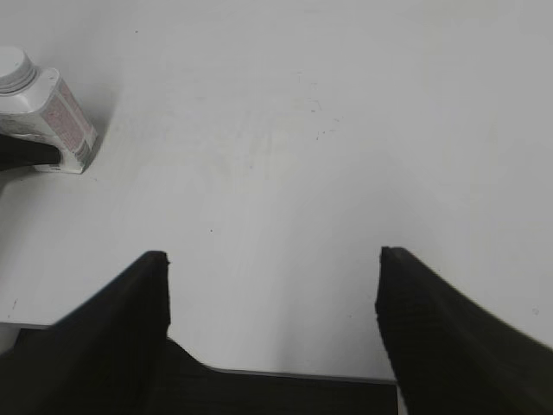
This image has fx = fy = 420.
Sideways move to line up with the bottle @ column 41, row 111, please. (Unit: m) The lateral offset of the bottle @ column 41, row 111 from the gripper fingertips is 0.199m to the left.
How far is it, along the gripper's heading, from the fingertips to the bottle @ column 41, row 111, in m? The remaining forward travel before the fingers are even with the bottle @ column 41, row 111 is 0.276m.
